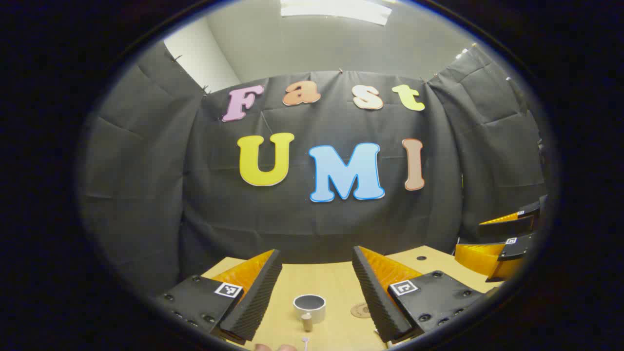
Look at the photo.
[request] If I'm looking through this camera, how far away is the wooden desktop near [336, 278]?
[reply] 50.7 centimeters
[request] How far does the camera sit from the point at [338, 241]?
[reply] 64.3 centimeters
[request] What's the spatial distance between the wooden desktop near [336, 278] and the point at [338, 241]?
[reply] 19.3 centimeters
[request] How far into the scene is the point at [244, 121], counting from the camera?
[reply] 69.3 centimeters
